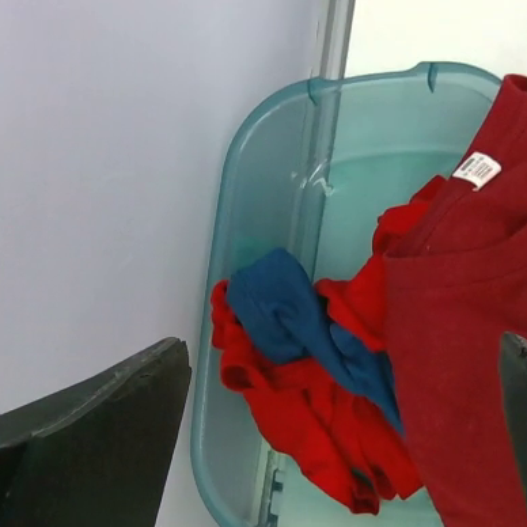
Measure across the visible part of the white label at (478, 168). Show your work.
Physical size ≈ 2.0 cm
Endpoints: (467, 180), (490, 157)
Apparent size = √((490 − 467)² + (180 − 157)²) = 33 px
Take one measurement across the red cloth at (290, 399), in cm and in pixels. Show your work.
Physical size ≈ 19.2 cm
Endpoints: (213, 335), (406, 496)
Apparent size = √((406 − 213)² + (496 − 335)²) = 251 px
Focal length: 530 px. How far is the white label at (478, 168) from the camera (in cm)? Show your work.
Depth = focal length × physical size / apparent size = 530 × 2.0 / 33 = 32.1 cm
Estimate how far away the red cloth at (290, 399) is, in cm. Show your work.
Depth = focal length × physical size / apparent size = 530 × 19.2 / 251 = 40.5 cm
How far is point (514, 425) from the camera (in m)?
0.13
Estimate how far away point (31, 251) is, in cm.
31.0
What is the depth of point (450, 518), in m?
0.32
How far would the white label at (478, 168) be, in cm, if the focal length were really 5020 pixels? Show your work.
Depth = focal length × physical size / apparent size = 5020 × 2.0 / 33 = 304.2 cm
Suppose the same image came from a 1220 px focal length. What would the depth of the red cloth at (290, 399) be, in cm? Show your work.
Depth = focal length × physical size / apparent size = 1220 × 19.2 / 251 = 93.3 cm
